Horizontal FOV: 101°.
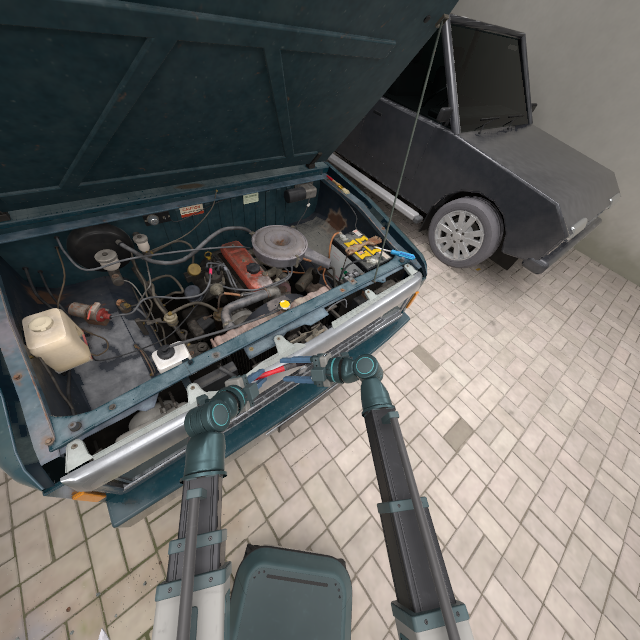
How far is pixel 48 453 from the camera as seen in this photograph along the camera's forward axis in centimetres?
63.3

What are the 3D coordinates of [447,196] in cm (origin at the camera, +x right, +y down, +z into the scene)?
(128.5, -124.5, 263.7)

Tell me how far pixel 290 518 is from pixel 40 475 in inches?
43.48

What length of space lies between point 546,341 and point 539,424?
0.922 m

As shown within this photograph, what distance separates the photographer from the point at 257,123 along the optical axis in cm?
101.0

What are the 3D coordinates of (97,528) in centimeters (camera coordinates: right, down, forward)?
(-102.9, 96.4, 121.0)

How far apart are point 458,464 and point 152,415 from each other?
1.728 m

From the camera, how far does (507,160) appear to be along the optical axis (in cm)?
224.2

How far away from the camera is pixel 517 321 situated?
2528mm

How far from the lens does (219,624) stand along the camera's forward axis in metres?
0.338

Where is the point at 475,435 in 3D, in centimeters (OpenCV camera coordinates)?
(105.3, 78.2, 177.1)

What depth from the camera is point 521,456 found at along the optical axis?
1734 mm

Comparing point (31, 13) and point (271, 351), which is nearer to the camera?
point (31, 13)

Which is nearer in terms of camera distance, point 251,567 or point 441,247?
point 251,567

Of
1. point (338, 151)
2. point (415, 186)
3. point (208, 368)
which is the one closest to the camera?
point (208, 368)

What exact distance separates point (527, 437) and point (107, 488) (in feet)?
7.691

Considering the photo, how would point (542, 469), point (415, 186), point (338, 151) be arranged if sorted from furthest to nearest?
point (338, 151)
point (415, 186)
point (542, 469)

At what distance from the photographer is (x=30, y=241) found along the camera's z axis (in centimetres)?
100.3

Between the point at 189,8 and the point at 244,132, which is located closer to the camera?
the point at 189,8

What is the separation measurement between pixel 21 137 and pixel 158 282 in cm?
83.6

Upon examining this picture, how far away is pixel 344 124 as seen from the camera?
1280 mm

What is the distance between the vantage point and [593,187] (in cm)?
239.8

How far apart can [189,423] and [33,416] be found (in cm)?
50.8
